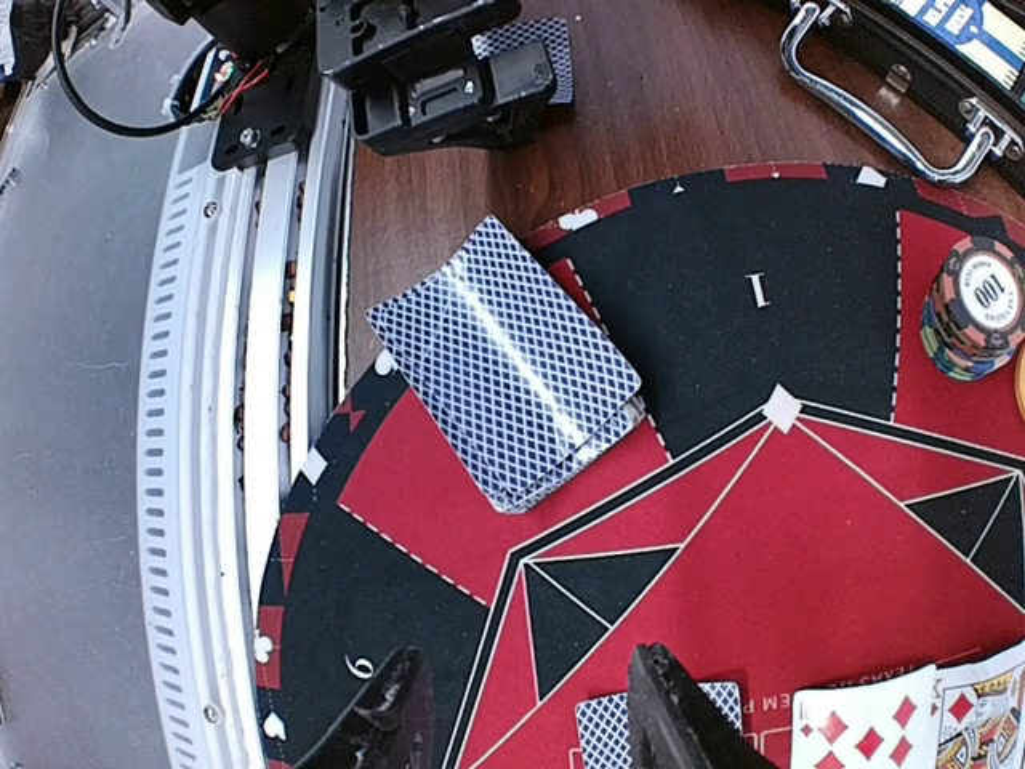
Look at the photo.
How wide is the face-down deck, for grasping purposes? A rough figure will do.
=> 6 centimetres
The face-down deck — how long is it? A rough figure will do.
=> 9 centimetres
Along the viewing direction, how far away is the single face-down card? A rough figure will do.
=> 17 centimetres
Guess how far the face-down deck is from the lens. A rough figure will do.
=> 18 centimetres
